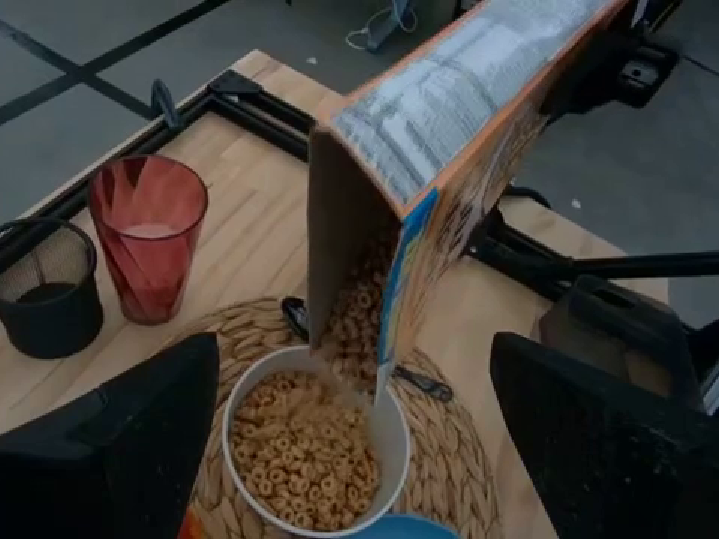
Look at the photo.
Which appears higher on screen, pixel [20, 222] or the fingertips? pixel [20, 222]
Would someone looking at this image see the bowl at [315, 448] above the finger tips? no
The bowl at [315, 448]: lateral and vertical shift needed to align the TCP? 15 millimeters to the left and 213 millimeters down
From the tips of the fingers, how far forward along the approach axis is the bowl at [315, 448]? 226 millimeters
